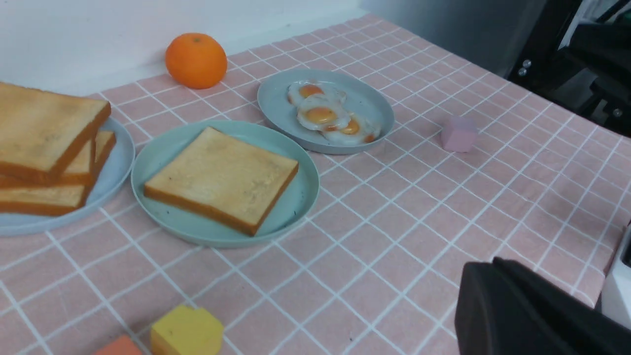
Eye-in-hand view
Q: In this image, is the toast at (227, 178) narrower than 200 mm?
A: Yes
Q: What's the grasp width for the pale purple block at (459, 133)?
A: 44 mm
